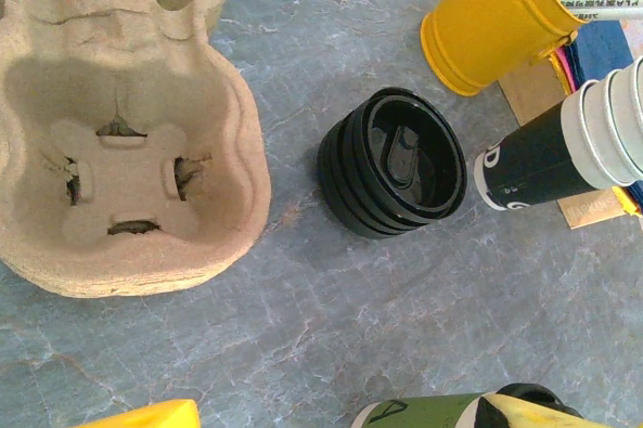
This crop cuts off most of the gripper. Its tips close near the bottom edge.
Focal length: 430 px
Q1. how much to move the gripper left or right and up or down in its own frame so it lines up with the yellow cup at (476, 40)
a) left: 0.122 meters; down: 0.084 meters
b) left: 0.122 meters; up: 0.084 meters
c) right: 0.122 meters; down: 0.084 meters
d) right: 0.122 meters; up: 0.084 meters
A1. d

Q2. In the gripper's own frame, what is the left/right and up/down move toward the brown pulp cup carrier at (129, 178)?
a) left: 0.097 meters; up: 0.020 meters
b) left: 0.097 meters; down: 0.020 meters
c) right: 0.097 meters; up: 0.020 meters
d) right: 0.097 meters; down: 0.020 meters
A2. a

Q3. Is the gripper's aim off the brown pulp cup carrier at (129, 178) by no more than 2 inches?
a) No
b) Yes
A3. a

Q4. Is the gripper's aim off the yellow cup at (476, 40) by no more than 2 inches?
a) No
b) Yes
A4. a

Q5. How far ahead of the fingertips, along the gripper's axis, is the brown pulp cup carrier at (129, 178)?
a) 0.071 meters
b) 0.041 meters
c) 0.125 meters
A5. c

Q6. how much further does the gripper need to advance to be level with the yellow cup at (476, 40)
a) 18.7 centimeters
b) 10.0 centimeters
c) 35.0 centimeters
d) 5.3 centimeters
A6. c

